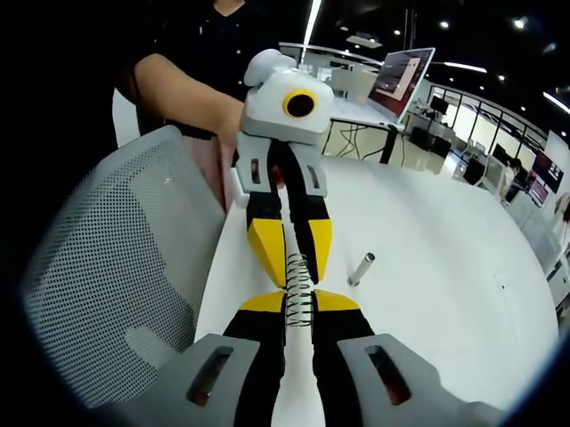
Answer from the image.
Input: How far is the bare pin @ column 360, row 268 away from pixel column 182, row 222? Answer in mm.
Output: Roughly 226 mm in a straight line.
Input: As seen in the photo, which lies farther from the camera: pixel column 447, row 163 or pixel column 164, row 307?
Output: pixel column 447, row 163
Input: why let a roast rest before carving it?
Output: Resting helps the meat hold onto its juices when it's cut.
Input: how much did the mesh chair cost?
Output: Can't tell the chair's price from a photo.
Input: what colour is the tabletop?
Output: white
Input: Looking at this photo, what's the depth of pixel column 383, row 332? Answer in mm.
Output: It's roughly 173 mm from the lens.
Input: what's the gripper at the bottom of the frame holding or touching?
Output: a metal coil spring
